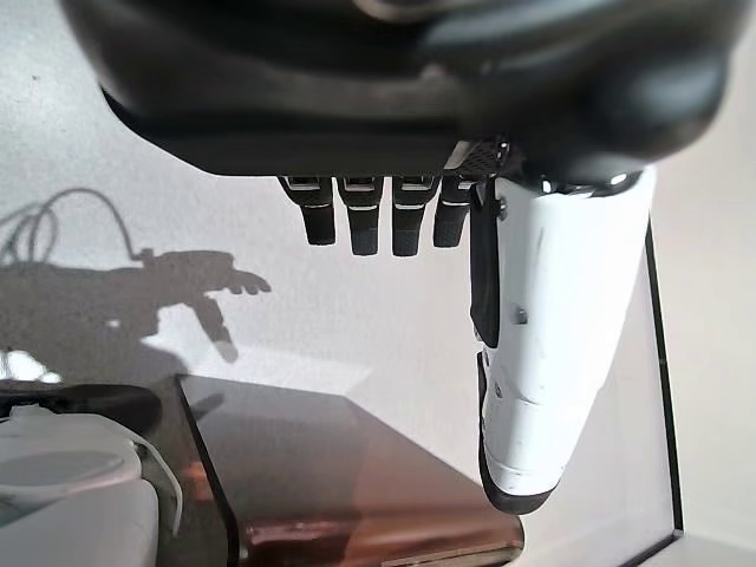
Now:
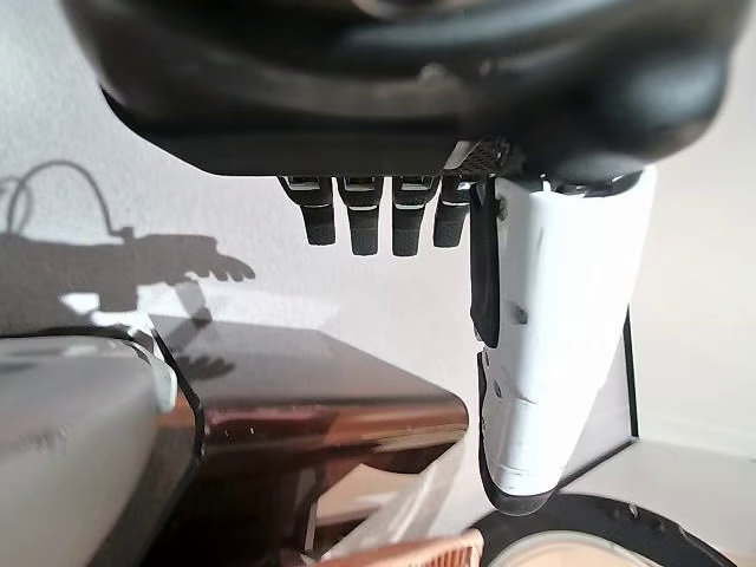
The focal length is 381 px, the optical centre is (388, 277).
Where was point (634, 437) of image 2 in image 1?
[679, 531]
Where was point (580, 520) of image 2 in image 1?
out of view
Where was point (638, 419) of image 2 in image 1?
[682, 512]
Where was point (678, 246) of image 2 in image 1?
[725, 322]
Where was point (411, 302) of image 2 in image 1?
[445, 372]
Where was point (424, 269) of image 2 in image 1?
[460, 337]
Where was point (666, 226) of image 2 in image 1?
[711, 300]
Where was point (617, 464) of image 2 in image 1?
out of view
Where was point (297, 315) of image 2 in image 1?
[327, 382]
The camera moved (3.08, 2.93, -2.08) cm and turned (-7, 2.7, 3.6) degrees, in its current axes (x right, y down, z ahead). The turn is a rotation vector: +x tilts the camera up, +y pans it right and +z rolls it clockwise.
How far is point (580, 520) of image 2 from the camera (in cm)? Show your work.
Same point in image 1: out of view, so can't triangulate
Depth by eye ≈ 41.7 cm
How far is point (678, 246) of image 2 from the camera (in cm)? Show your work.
Same point in image 1: (725, 322)
Lens distortion: small
Corrected for the turn = (725, 322) rotated by (7, -2.7, -3.6) degrees = (694, 255)
Disparity in x = 694 - 678 = 16 px
Pixels from centre = 694 - 388 = 306 px
Depth = (focal length · move right - pixels from centre · move ahead) / disparity = (381 · 3.08 - 306 · (-2.08)) / 16 = (1173.48 - (-636.48)) / 16 = 1809.96 / 16 = 113.1 cm
